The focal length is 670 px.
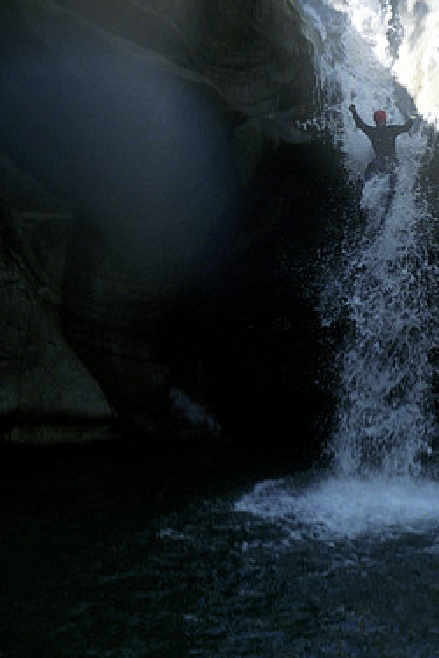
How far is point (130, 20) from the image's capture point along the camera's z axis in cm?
1019

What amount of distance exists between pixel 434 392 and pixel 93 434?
5387 millimetres

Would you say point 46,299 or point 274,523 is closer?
point 274,523

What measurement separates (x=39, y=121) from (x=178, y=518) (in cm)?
655

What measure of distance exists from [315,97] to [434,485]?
26.3 feet

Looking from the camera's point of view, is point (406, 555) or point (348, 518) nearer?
point (406, 555)

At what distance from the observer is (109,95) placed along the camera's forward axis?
35.2 feet

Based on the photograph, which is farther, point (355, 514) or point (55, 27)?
point (55, 27)

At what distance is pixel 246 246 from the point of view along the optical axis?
470 inches

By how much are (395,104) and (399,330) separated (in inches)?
266

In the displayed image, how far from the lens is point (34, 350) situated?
1013 centimetres

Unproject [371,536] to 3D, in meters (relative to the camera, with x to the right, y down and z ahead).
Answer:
(1.58, 2.15, 6.66)

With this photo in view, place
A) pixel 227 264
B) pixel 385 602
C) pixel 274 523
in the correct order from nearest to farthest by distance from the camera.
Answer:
pixel 385 602 → pixel 274 523 → pixel 227 264

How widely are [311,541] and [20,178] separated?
287 inches

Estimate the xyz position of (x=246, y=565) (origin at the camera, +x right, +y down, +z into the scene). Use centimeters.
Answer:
(25, 219, 597)

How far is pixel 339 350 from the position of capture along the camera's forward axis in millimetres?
10851

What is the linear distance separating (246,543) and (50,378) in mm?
4814

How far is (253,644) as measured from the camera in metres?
4.58

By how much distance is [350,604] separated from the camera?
510 cm

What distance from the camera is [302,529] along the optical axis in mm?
6922

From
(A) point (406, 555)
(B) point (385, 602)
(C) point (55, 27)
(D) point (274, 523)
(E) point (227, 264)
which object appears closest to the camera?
(B) point (385, 602)

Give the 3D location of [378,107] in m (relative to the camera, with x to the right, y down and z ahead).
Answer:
(3.44, -4.72, 14.80)

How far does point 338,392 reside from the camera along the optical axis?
1067 centimetres
